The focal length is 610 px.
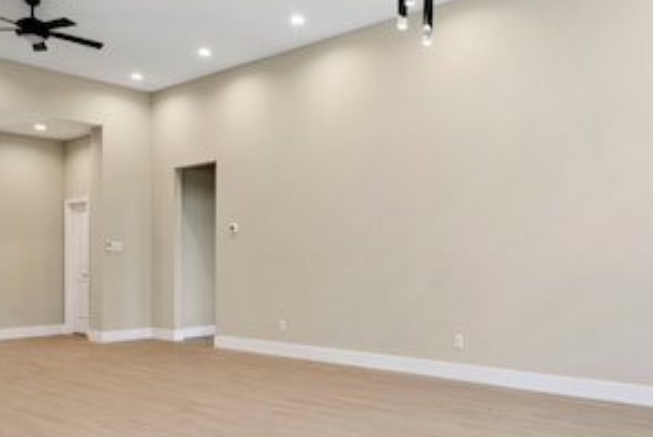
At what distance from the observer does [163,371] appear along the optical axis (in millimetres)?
6207

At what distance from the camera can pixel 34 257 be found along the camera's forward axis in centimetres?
929

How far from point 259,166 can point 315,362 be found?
2.50m

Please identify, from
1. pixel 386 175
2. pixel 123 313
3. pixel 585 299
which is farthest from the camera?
pixel 123 313

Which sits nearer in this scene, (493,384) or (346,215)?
(493,384)

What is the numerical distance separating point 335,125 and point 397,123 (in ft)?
2.77

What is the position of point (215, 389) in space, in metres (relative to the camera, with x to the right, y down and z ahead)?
(-0.97, 1.52, 5.31)

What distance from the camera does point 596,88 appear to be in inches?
192

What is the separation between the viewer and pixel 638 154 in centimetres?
462

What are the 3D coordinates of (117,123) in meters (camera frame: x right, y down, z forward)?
(-2.92, -1.29, 8.78)

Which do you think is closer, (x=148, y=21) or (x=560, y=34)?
(x=560, y=34)

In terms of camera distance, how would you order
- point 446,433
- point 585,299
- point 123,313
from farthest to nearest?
point 123,313, point 585,299, point 446,433

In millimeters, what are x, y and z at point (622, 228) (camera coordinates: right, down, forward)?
(2304, 91, 4652)

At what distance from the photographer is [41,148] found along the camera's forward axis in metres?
9.54

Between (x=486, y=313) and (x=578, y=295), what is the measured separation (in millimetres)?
835

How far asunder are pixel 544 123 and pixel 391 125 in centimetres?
161

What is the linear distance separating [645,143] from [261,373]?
399 centimetres

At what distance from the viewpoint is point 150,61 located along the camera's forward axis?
7.79m

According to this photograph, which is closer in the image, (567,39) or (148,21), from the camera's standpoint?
(567,39)

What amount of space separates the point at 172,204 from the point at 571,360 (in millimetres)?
5790

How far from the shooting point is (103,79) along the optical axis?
8.52 m

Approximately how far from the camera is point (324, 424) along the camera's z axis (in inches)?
161

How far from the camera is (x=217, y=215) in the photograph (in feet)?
26.2
